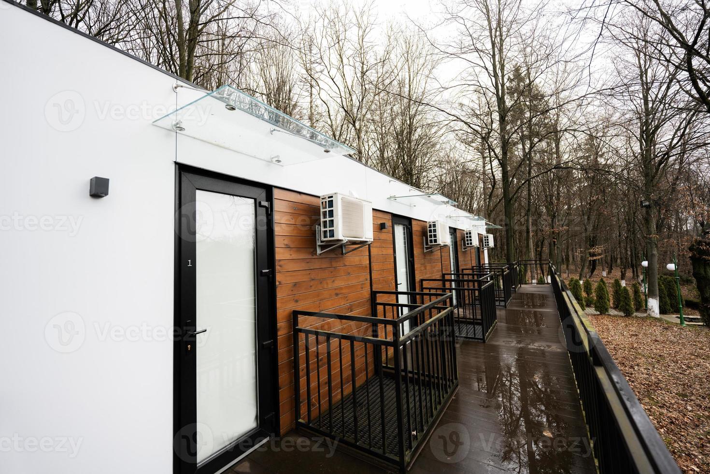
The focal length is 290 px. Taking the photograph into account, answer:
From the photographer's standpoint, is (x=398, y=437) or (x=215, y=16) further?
(x=215, y=16)

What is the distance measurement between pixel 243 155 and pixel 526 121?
9.33 metres

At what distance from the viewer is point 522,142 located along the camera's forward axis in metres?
11.2

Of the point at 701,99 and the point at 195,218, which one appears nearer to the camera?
the point at 195,218

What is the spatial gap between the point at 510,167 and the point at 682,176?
6.09 m

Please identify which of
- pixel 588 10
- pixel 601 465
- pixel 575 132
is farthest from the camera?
pixel 575 132

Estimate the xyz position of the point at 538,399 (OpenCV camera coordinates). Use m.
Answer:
(1.80, 1.59, 2.85)

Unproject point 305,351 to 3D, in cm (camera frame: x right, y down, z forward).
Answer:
(-46, 107, 270)

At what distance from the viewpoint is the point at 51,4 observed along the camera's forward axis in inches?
126

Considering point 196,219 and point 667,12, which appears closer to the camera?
point 196,219

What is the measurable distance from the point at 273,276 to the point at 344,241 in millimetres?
796

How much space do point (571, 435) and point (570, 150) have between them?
37.4 ft

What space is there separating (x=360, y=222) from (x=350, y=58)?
688cm

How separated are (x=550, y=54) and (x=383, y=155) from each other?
640 centimetres

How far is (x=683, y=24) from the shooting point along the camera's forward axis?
4383 millimetres

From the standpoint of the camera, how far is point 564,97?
8164 millimetres

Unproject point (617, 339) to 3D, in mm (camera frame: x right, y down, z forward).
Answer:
(6945, 2721, 7711)

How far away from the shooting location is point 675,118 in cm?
788

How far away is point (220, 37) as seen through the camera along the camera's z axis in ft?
14.8

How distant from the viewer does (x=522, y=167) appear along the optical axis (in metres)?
14.0

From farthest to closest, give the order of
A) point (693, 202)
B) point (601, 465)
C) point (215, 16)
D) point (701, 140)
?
1. point (693, 202)
2. point (701, 140)
3. point (215, 16)
4. point (601, 465)

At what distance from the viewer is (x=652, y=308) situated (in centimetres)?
997

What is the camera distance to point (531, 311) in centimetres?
678
